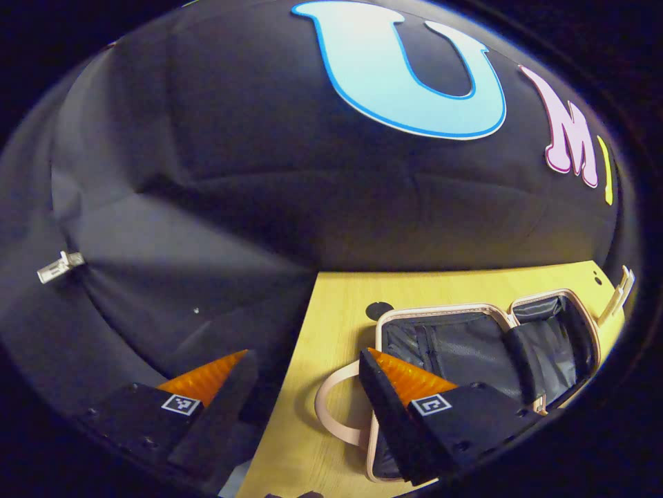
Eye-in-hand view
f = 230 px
1. What's the camera's distance to point (143,159)? Give it in cm. Round it. Number only.
25
2. Estimate how far from the lens point (298,304) is. Give it in cm. Round it. Number only.
53
3. i need the depth for point (278,362)
Give it in cm. Round it. Number only.
41
4. Where along the depth axis is point (367,214), counting from the camera? Give it in cm. Round it. Number only.
36
5. Depth reading at point (393,339)? Give it in cm. Round it. Number only.
29
